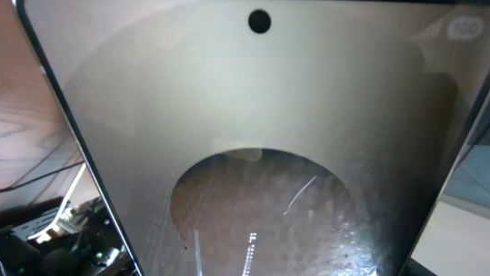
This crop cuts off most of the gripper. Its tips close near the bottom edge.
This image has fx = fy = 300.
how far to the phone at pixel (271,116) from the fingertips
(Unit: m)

Around 0.054 m, I'd say.

